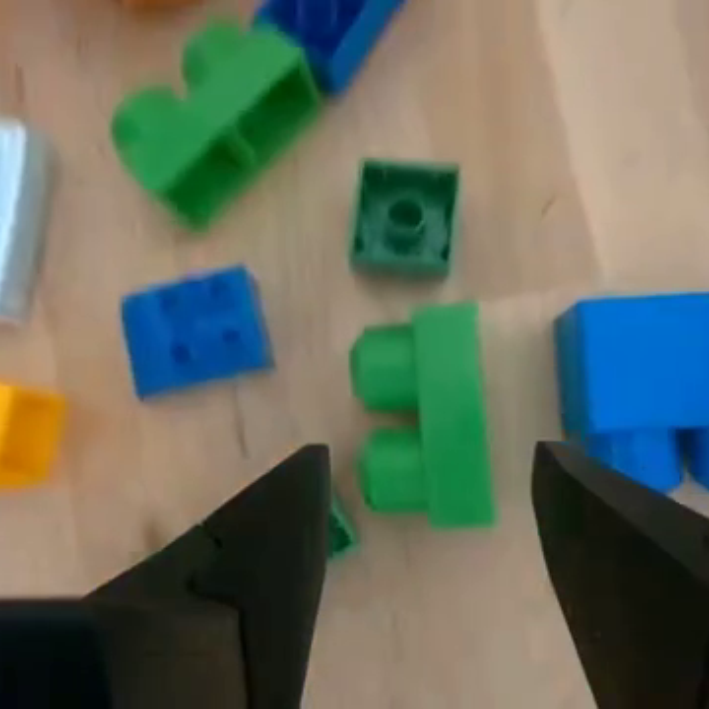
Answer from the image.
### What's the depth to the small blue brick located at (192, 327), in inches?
About 7.7 inches.

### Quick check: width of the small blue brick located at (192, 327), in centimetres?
Looks like 4.3 centimetres.

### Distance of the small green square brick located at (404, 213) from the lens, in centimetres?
It's roughly 19.5 centimetres from the lens.

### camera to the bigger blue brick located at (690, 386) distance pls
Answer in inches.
Somewhere near 6.7 inches.

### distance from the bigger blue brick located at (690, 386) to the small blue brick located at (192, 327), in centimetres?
The distance is about 14.4 centimetres.

